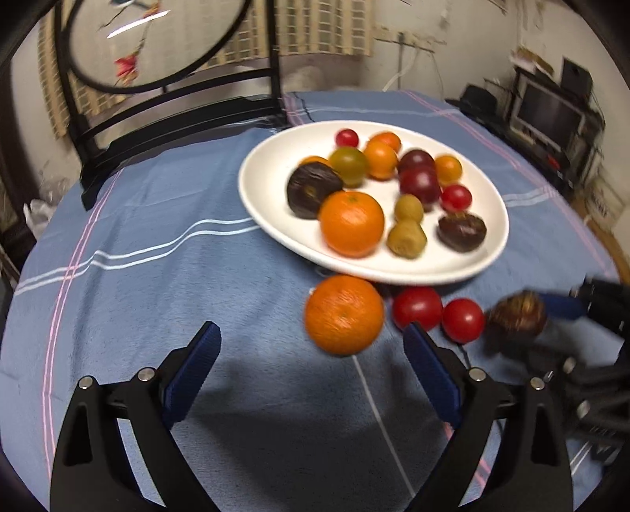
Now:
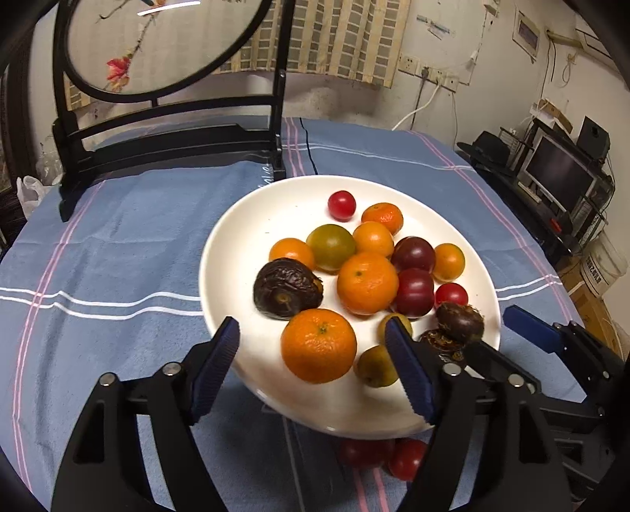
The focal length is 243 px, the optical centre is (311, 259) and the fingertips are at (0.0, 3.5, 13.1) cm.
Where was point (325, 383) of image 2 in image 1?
[363, 260]
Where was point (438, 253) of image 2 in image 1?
[437, 162]
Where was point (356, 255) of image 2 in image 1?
[367, 168]
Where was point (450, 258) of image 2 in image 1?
[448, 165]
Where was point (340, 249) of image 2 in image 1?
[354, 163]
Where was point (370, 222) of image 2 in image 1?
[374, 142]
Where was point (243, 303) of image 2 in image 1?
[277, 211]
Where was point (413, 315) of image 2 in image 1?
[424, 201]
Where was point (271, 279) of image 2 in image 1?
[299, 176]
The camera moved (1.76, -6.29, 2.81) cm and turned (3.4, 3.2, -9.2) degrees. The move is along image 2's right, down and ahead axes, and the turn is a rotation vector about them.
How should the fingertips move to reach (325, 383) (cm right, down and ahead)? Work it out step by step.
Match in image 1: (363, 260)
Lens distortion: too large to triangulate
Estimated depth ≈ 13.9 cm
Right of the camera ≈ 0.8 cm
Down from the camera ≈ 7.9 cm
Offset = (right, down, depth) − fingertips = (0.8, 7.9, 13.9) − (0.0, 3.5, 13.1) = (0.8, 4.4, 0.8) cm
Between the fingers? no
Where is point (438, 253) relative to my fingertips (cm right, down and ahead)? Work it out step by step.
Match in image 1: (437, 162)
Lens distortion: too large to triangulate
Estimated depth ≈ 20.2 cm
Right of the camera ≈ 11.7 cm
Down from the camera ≈ -0.6 cm
Offset = (right, down, depth) − fingertips = (11.7, -0.6, 20.2) − (0.0, 3.5, 13.1) = (11.7, -4.1, 7.1) cm
Between the fingers? no
